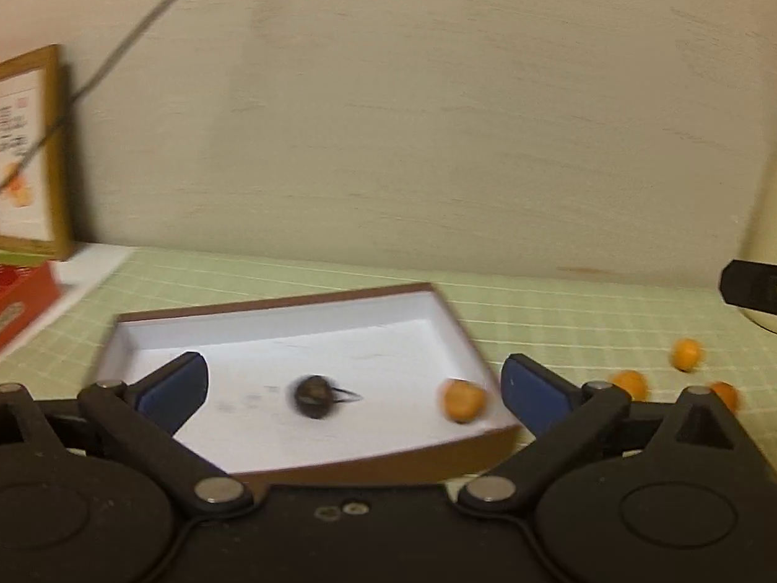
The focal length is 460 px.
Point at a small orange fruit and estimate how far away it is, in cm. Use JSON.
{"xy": [461, 399], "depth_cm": 33.3}
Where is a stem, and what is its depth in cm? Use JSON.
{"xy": [314, 395], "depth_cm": 34.9}
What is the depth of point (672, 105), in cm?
45.0
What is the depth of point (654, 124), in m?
0.465
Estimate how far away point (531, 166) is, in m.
0.526
